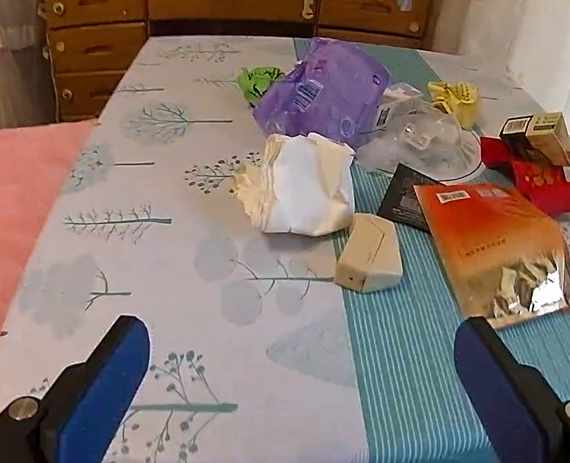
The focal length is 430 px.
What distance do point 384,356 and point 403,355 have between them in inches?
0.53

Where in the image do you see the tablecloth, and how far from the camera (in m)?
(175,267), 0.308 m

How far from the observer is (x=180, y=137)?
1.424 ft

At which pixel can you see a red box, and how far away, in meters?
(539,177), 0.396 meters

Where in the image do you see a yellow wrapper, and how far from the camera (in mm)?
(453, 97), 494 mm

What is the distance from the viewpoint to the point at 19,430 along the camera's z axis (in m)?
0.07

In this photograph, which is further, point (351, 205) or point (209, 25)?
point (209, 25)

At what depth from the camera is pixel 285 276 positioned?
0.31 m

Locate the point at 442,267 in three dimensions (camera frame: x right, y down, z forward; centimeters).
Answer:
(12.7, 3.0, 32.8)

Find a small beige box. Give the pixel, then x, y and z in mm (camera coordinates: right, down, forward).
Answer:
[367, 256], at (58, 18, 298)

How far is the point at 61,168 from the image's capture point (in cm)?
58.0

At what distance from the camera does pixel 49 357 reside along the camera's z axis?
0.789 feet

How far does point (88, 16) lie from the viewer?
1043 millimetres

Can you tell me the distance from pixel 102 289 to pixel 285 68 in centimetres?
43.2

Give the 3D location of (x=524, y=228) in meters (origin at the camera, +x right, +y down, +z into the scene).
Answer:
(0.202, 0.000, 0.320)

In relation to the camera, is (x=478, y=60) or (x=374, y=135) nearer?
(x=374, y=135)

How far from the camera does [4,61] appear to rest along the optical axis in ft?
3.34

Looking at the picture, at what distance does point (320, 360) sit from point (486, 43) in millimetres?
904

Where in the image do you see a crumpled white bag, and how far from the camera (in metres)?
[305, 191], 0.318 metres

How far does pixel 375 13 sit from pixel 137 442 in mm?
1210

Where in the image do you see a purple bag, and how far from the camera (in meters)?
(322, 94), 0.392 meters

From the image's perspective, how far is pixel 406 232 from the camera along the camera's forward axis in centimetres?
35.4

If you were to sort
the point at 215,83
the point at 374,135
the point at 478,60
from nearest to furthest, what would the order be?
the point at 374,135 < the point at 215,83 < the point at 478,60
